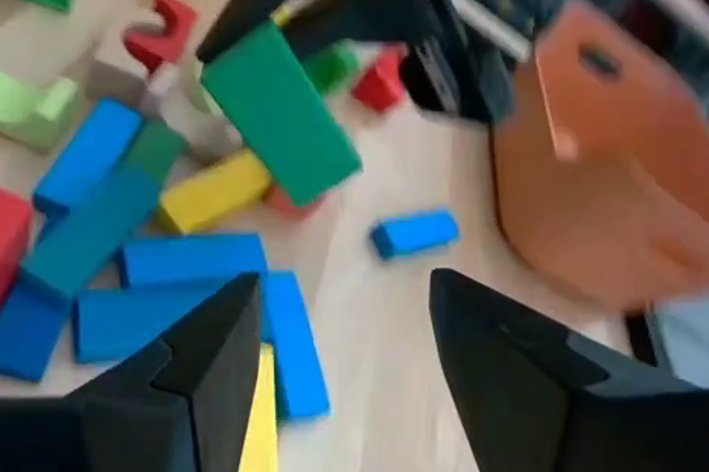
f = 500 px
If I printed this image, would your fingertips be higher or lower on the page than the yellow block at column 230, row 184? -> Lower.
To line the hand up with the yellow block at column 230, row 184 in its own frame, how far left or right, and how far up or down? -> Left: 4.7 cm, down: 3.4 cm.
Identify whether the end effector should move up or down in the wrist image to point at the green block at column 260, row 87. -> Up.
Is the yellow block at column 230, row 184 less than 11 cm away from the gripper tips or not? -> No.
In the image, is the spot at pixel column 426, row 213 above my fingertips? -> Yes.
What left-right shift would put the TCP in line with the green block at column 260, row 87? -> Left: 2.1 cm.
